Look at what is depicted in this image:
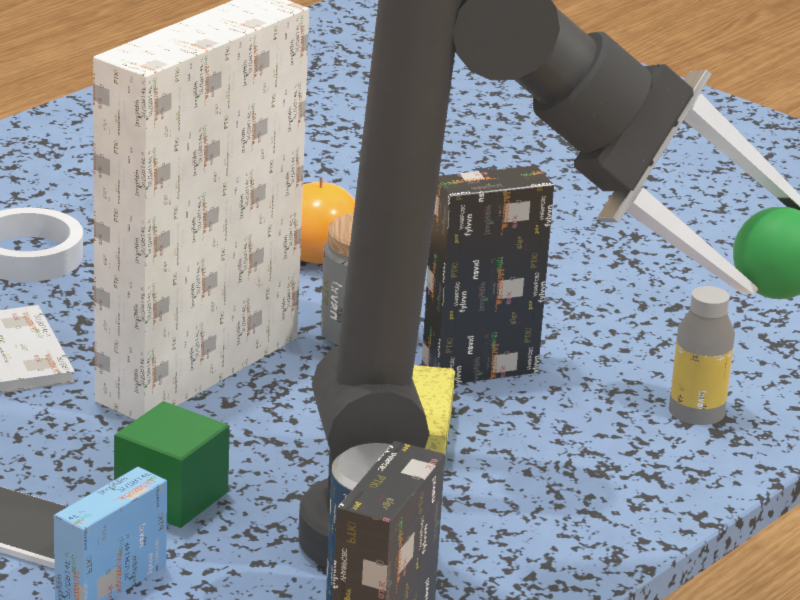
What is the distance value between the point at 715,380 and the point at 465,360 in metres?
0.205

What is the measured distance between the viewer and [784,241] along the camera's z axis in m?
1.834

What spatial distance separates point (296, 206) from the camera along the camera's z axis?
2130 mm

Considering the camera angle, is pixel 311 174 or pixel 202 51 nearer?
pixel 202 51

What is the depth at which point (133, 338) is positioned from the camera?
6.659 ft

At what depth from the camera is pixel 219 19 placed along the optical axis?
6.638 ft

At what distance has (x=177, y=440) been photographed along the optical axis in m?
1.921

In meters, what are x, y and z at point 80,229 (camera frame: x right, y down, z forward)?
(-0.283, -0.062, 2.302)

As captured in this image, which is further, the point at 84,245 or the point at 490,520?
the point at 84,245

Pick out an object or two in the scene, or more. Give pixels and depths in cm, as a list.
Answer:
- bottle (703,359): 207.3 cm
- block (177,457): 190.1 cm

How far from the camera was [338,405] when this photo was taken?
1827mm

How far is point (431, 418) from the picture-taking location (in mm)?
2020

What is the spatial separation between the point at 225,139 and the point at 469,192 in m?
0.198

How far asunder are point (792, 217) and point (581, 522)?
0.958ft

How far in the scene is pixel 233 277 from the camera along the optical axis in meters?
2.091

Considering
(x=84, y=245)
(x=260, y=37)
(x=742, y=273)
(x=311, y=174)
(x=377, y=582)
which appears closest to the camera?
(x=377, y=582)

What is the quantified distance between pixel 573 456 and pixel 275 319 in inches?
11.22

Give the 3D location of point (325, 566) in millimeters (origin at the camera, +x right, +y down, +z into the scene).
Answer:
(-54, 193, 1885)
